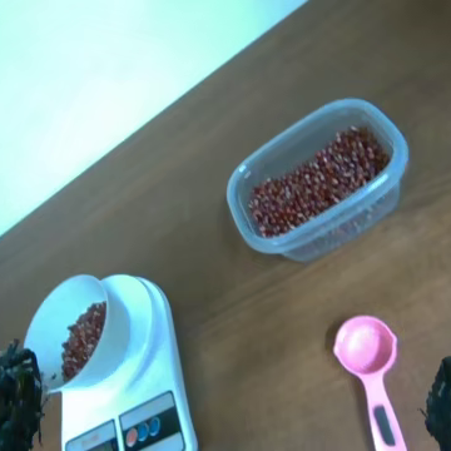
### From the end effector's own viewpoint, up or down to point at the scale located at 125,388?
down

### How far do I shift left or right to line up with the spoon located at 370,363?
right by 9.9cm

### how much further does the gripper need to advance to be level with the tub located at 320,176
31.2cm

